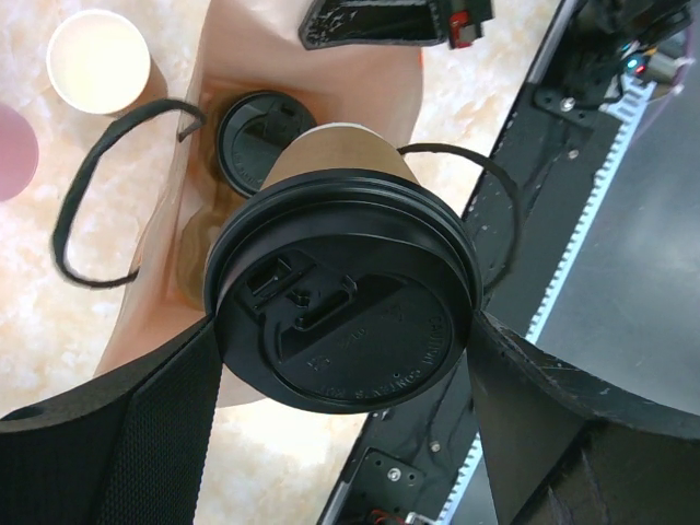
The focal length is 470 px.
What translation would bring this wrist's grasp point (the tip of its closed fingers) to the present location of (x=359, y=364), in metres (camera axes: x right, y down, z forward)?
(0.004, 0.014, 0.003)

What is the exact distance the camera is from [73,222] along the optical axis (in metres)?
0.50

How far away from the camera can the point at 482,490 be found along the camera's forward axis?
0.52 m

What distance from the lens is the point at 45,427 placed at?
62mm

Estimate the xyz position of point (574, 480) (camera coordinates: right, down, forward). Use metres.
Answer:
(0.037, 0.036, 0.077)

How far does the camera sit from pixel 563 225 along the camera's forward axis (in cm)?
51.6

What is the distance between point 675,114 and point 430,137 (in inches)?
10.76

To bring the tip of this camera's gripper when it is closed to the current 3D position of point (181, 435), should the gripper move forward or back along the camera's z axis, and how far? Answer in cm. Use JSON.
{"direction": "back", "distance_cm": 4.5}

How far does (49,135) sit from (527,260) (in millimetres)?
530

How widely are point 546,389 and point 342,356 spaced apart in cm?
7.3

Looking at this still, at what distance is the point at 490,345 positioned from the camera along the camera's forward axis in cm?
12.1

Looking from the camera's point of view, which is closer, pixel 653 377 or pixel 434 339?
pixel 434 339

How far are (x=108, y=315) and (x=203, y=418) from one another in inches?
17.54

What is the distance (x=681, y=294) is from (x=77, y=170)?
67.6 cm

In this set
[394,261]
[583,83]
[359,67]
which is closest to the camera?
[394,261]

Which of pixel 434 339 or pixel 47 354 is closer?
pixel 434 339

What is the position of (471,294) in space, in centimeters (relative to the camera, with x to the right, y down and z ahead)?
(3.7, 1.0, 14.3)

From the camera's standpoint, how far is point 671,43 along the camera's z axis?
51.0 cm

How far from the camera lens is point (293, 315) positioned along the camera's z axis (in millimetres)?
138

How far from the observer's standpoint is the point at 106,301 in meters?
0.50

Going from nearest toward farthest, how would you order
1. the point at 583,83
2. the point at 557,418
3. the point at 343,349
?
1. the point at 557,418
2. the point at 343,349
3. the point at 583,83

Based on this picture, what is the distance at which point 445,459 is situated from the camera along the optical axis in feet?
1.70

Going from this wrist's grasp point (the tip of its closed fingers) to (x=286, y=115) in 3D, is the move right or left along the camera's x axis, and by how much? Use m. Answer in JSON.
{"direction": "left", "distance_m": 0.052}

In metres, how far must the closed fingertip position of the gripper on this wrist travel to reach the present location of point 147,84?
0.36

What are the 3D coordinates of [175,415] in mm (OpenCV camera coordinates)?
(-37, 32, 100)

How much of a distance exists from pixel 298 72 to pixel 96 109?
0.20m

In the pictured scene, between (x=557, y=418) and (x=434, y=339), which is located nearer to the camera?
(x=557, y=418)
